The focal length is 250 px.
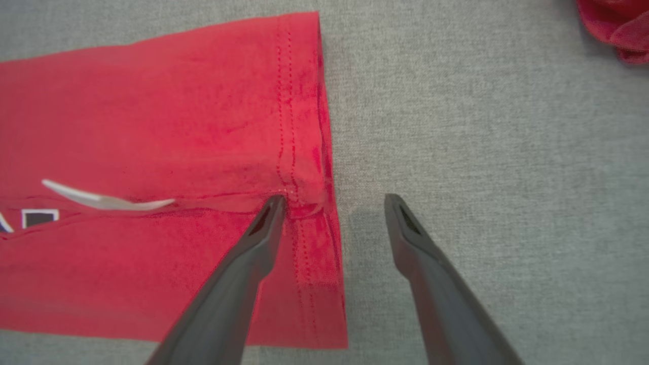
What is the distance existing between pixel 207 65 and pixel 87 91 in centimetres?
6.2

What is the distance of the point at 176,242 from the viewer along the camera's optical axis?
0.122m

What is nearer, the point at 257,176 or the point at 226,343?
the point at 226,343

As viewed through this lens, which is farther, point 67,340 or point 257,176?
point 67,340

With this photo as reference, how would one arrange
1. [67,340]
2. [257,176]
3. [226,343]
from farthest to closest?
[67,340] > [257,176] > [226,343]

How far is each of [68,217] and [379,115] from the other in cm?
17.0

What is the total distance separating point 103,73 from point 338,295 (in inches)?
6.08

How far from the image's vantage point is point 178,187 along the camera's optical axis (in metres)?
0.114

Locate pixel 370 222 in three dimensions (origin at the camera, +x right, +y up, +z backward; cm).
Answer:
(2.2, -1.9, -11.7)

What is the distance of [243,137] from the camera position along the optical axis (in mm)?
112

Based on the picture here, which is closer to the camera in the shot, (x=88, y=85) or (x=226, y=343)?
(x=226, y=343)

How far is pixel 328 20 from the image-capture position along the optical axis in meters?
0.126

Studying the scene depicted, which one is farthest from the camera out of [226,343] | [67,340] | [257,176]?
[67,340]

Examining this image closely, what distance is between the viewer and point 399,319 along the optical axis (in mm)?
114

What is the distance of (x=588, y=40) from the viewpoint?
4.49 inches

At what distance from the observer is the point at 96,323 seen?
128 millimetres

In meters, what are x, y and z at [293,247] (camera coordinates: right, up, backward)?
(-0.014, -0.031, -0.115)

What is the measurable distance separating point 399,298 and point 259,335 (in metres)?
0.069

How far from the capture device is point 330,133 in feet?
0.389

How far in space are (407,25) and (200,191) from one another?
13.0 cm

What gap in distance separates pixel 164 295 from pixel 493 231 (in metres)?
0.161

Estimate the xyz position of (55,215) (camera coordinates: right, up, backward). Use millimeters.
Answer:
(-143, -18, -127)

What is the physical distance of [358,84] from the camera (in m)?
0.121
